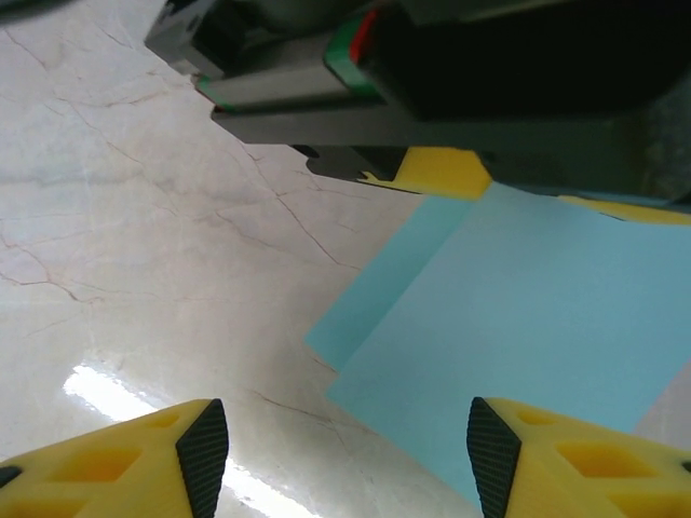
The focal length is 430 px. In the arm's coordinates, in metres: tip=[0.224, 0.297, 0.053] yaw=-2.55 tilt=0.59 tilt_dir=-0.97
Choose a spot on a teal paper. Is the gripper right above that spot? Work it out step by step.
Teal paper: pixel (551, 304)
Going straight down, the gripper lands at: (348, 388)
Offset right in the image ≈ 0.066 m
Offset up in the image ≈ 0.025 m
Image right, in the arm's axes = (cos(yaw), sin(yaw)) = (cos(-2.55), sin(-2.55)) = (-0.830, -0.558)
Image up, in the arm's axes = (-sin(yaw), cos(yaw)) = (0.558, -0.830)
Move = offset right × image right + offset up × image up = 0.066 × (-0.830, -0.558) + 0.025 × (0.558, -0.830) = (-0.041, -0.058) m
Target = tip + move = (0.224, 0.297) + (-0.041, -0.058) = (0.183, 0.239) m
Distance to move = √((-0.041)² + (-0.058)²) = 0.071 m
Lined up (within 0.02 m)? 0.071 ≥ 0.02, so no
